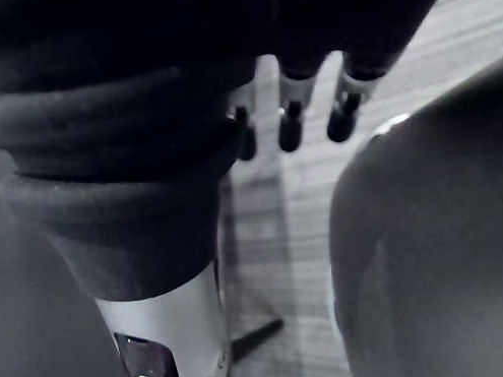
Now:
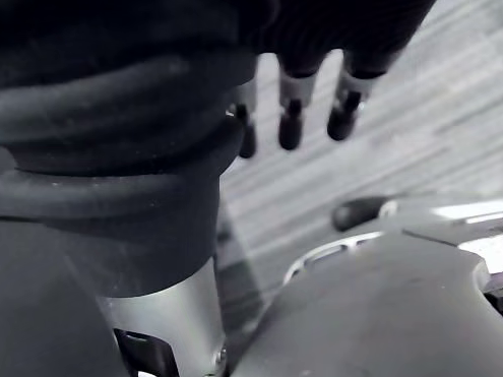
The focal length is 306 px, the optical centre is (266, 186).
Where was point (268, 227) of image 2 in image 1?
[304, 188]
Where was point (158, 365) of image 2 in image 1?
on the gripper
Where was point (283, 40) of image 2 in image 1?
on the gripper
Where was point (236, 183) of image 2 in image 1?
hidden
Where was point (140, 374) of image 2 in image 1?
on the gripper
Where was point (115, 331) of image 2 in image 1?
on the gripper
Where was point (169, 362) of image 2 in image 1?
on the gripper
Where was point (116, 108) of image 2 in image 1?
on the gripper
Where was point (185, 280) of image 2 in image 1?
on the gripper
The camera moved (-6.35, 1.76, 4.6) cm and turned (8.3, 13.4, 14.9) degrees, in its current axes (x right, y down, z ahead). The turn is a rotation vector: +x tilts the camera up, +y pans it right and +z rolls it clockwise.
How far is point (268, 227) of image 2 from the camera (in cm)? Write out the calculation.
In image 1: (304, 188)
Lens distortion: small
With the camera's turn undone = (304, 188) rotated by (-8.3, -13.4, -14.9) degrees = (238, 232)
Parallax in x = 238 - 268 = -30 px
Pixels from centre = 238 - 266 = -28 px
Depth = (focal length * move right - pixels from centre * move ahead) / parallax = (306 * (-6.35) - (-28) * 4.6) / (-30) = (-1943.1 - (-128.8)) / (-30) = -1814.3 / (-30) = 60.5 cm
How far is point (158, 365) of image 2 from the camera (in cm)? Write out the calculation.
In image 1: it moves with the camera, so can't triangulate
Depth: about 7.6 cm
